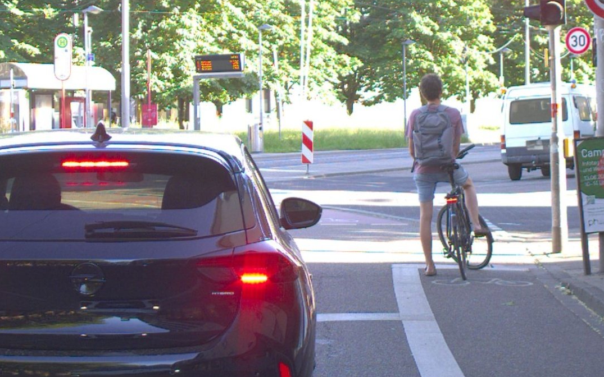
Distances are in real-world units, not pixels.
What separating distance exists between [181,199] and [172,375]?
0.75 metres

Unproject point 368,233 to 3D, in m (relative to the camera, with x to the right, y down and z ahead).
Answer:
(0.82, 0.56, 23.88)

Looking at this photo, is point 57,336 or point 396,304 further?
point 396,304

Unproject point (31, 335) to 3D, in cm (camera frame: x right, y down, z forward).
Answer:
(-98, 53, 696)

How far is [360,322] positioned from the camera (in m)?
14.1

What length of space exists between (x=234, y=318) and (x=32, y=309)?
2.50 ft

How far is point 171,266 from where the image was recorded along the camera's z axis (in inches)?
274

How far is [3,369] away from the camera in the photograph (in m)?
6.92

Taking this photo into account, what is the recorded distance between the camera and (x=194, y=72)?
77.5 meters

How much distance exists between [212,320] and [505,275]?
11513 millimetres

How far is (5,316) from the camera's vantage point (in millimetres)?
6993

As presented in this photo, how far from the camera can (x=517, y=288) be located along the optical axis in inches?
673

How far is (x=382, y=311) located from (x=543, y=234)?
960cm

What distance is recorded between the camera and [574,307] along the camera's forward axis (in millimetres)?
15386

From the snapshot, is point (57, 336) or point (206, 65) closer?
point (57, 336)

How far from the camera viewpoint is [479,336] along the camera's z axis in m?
13.2

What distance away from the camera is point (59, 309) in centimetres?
701

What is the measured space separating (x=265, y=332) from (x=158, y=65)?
2720 inches

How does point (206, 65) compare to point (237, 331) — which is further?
point (206, 65)

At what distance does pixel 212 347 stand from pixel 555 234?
17.7 meters

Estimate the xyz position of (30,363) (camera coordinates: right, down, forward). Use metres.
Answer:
(-0.98, 0.63, 6.94)

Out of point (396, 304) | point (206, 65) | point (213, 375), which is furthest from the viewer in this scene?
point (206, 65)

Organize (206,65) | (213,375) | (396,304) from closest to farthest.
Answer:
1. (213,375)
2. (396,304)
3. (206,65)
